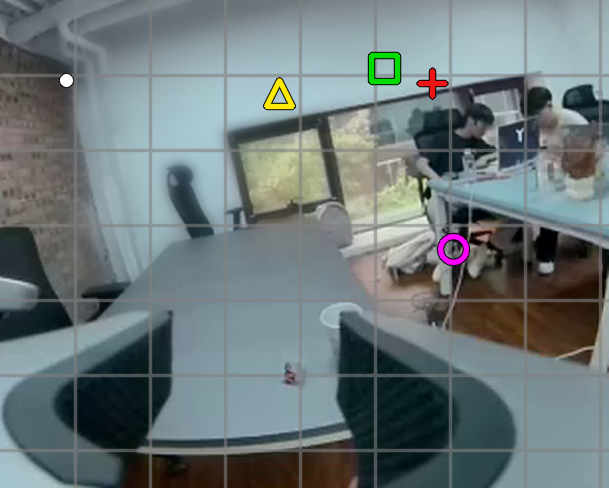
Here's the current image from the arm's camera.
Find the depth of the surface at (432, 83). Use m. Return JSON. {"value_m": 2.54}
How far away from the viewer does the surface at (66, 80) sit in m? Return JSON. {"value_m": 1.88}
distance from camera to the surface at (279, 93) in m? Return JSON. {"value_m": 2.32}
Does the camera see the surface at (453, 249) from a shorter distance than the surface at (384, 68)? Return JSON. {"value": true}
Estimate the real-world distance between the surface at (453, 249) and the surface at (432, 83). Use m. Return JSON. {"value_m": 1.64}
